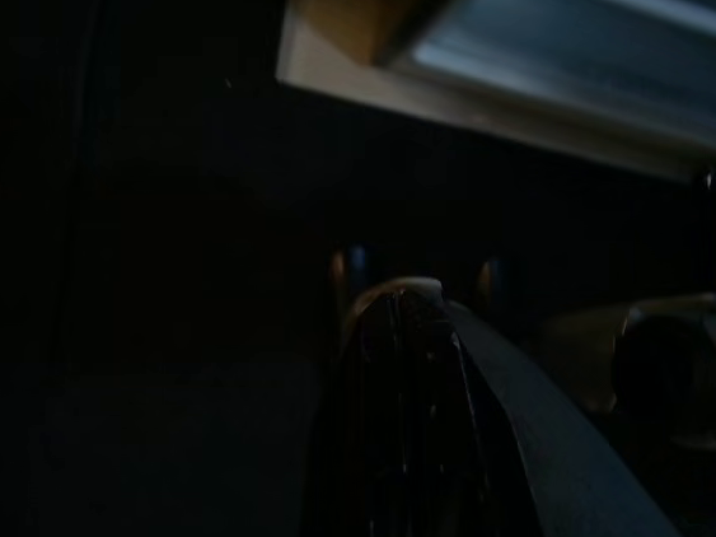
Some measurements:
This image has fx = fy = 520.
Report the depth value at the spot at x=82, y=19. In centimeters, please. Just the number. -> 52.4
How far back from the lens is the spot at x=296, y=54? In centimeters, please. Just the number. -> 58.2
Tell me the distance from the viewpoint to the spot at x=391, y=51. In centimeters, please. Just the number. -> 57.5
